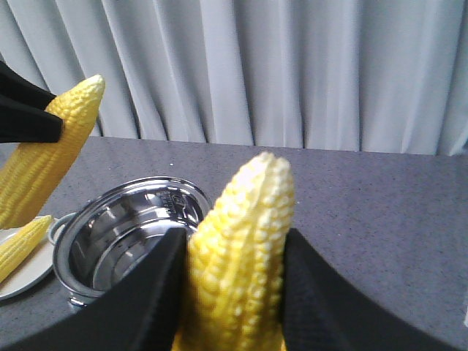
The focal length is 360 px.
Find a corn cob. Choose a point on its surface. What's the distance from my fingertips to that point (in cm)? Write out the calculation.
Where the fingertips would meet: pixel (233, 254), depth: about 12.0 cm
Corn cob: pixel (231, 300), depth: about 10.2 cm
Ahead = object depth - fingertip depth = 10.2 - 12.0 = -1.8 cm
Right of the fingertips: about -0.1 cm
Down from the fingertips: about 0.8 cm
Straight-line distance = sqrt(ahead^2 + right^2 + down^2) = sqrt((-1.8)^2 + (-0.1)^2 + 0.8^2) = 2.0 cm
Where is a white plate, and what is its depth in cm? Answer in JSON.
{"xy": [36, 266], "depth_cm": 63.3}
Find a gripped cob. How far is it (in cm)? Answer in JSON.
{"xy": [18, 246], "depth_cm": 65.2}
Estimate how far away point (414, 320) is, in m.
0.482
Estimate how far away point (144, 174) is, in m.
0.839
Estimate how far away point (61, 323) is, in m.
0.065
